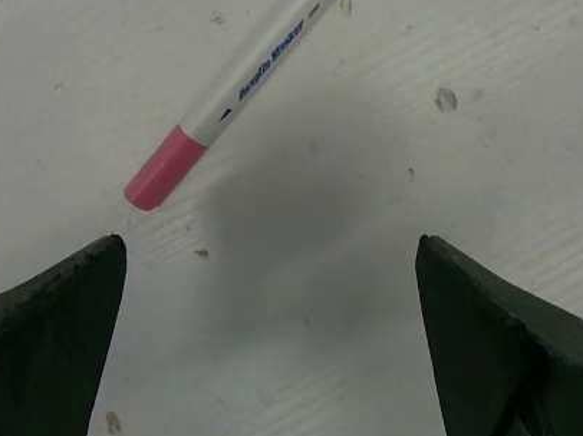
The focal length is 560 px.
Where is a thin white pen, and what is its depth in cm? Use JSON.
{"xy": [272, 48], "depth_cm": 18.3}
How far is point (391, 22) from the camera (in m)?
0.186
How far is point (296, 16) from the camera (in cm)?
18.2
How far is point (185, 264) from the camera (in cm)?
19.5
